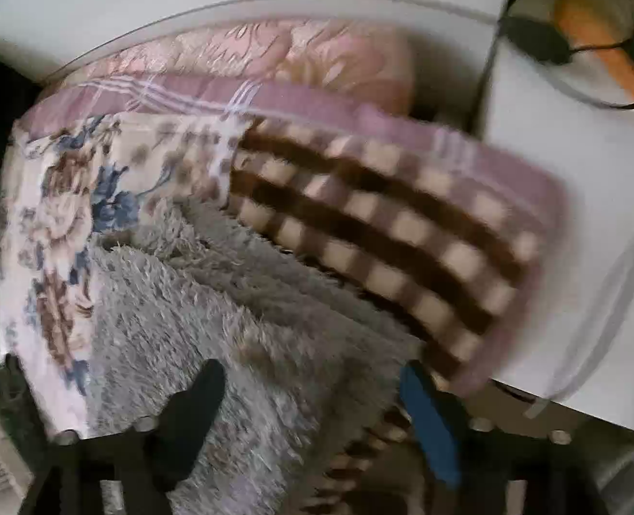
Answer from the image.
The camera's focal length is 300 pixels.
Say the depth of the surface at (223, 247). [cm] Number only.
15.6

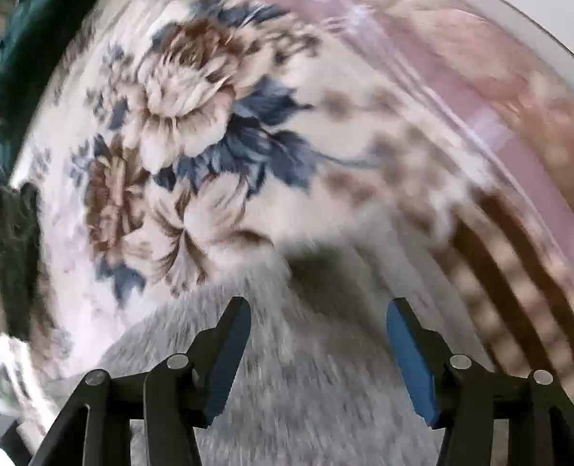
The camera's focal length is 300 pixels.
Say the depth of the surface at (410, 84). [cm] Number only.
15.2

